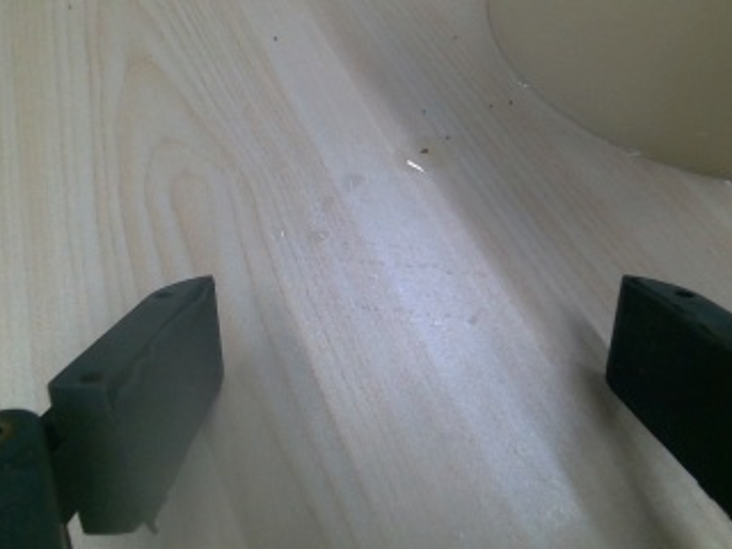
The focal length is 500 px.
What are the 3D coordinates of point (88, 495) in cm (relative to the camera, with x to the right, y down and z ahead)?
(-3.4, 2.7, 6.1)

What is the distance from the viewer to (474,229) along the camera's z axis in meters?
0.120

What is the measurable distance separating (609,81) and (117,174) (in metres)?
0.129

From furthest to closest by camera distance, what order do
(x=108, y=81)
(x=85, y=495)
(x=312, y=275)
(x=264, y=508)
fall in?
(x=108, y=81) > (x=312, y=275) > (x=264, y=508) > (x=85, y=495)

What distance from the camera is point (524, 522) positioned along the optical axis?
0.089 m

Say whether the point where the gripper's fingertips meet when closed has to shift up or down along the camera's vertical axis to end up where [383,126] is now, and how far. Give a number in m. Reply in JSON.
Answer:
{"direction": "up", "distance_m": 0.047}

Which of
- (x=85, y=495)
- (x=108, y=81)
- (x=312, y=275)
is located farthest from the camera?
(x=108, y=81)

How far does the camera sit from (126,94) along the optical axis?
0.144m

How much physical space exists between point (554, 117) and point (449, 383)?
0.083 m

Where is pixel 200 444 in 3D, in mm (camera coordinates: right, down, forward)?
(-32, 33, 97)

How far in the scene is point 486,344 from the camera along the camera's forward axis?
106 mm

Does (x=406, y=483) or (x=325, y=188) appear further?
(x=325, y=188)

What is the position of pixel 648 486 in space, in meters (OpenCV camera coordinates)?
(0.053, 0.039, 0.092)

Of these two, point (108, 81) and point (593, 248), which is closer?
point (593, 248)

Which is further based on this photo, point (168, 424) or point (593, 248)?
point (593, 248)

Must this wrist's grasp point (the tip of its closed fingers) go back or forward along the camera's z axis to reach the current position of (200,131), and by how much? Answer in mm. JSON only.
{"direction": "forward", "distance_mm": 24}

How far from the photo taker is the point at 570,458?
3.71 inches

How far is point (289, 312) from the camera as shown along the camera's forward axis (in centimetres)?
11.0

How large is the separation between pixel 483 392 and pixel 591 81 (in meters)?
0.087

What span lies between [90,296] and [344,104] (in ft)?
0.271

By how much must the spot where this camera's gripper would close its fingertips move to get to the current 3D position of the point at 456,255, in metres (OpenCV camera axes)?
(0.011, -0.011, 0.004)

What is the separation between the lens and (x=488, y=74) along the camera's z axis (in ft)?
0.479

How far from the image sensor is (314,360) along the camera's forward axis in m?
0.105

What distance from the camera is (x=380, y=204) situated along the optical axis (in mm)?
124

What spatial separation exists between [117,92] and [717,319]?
6.12 inches

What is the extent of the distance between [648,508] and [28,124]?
0.579 ft

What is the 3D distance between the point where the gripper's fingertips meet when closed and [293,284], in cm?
2.6
